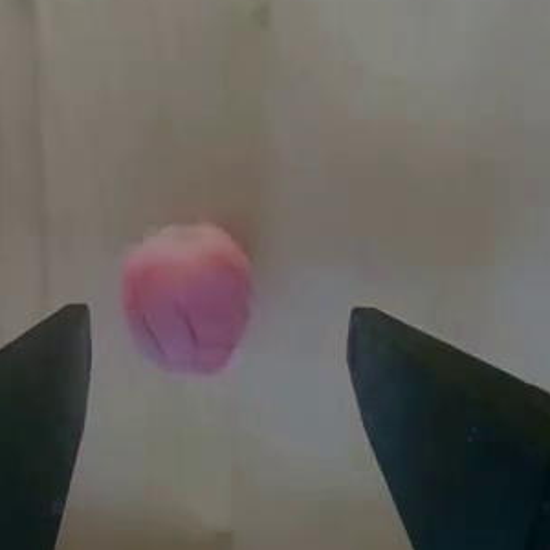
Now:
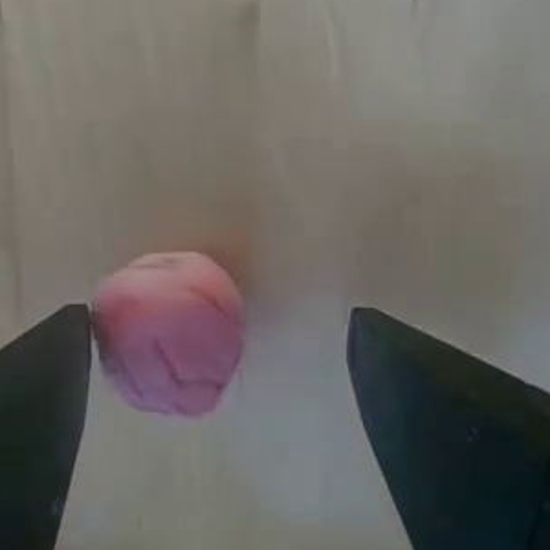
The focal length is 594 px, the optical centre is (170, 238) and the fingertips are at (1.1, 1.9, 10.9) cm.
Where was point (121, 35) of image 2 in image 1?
[144, 29]
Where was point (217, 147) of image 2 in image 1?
[229, 134]
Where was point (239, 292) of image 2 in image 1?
[248, 262]
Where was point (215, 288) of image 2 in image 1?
[228, 258]
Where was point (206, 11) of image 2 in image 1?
[222, 10]
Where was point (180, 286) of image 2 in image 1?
[198, 256]
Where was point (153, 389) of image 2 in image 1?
[173, 347]
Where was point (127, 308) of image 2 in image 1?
[152, 274]
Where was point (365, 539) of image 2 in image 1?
[359, 491]
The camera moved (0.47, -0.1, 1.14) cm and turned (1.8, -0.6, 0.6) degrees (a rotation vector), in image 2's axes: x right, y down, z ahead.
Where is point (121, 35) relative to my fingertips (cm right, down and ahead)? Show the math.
Match in image 1: (144, 29)
Lens distortion: small
Without the rotation = (144, 29) rotated by (-1.8, 0.6, -0.6) degrees = (148, 50)
Disparity in x = 148 - 121 = 27 px
Pixels from centre = 148 - 170 = -22 px
Depth = (focal length · move right - pixels from centre · move ahead) / disparity = (594 · 0.47 - (-22) · 1.14) / 27 = (279.18 - (-25.08)) / 27 = 304.26 / 27 = 11.3 cm
Right of the camera = (x - centre x) · depth / focal length = (121 - 170) · 11.3 / 594 = -0.9 cm
Down from the camera = (y - centre y) · depth / focal length = (35 - 238) · 11.3 / 594 = -3.9 cm
Offset = (right, down, depth) - fingertips = (-0.9, -3.9, 11.3) - (1.1, 1.9, 10.9) = (-2.0, -5.8, 0.4) cm
Between the fingers? no
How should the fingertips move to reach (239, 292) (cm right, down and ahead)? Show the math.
Match in image 1: (248, 262)
Lens distortion: small
Without the rotation = (248, 262) rotated by (-1.8, 0.6, -0.6) degrees = (255, 280)
Disparity in x = 255 - 239 = 16 px
Pixels from centre = 255 - 170 = 85 px
Depth = (focal length · move right - pixels from centre · move ahead) / disparity = (594 · 0.47 - 85 · 1.14) / 16 = (279.18 - 96.9) / 16 = 182.28 / 16 = 11.4 cm
Right of the camera = (x - centre x) · depth / focal length = (239 - 170) · 11.4 / 594 = 1.3 cm
Down from the camera = (y - centre y) · depth / focal length = (292 - 238) · 11.4 / 594 = 1.0 cm
Offset = (right, down, depth) - fingertips = (1.3, 1.0, 11.4) - (1.1, 1.9, 10.9) = (0.2, -0.9, 0.5) cm
Between the fingers? maybe
